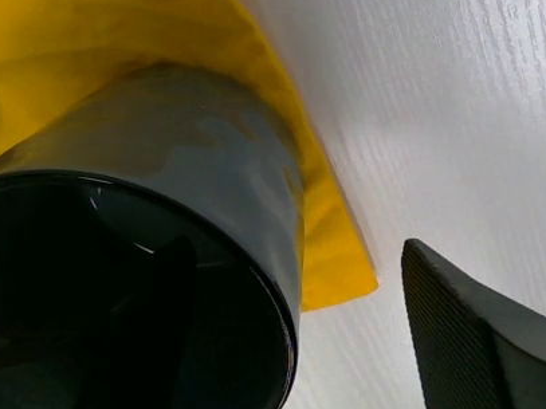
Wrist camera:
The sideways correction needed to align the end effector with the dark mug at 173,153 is 2.5 cm left.
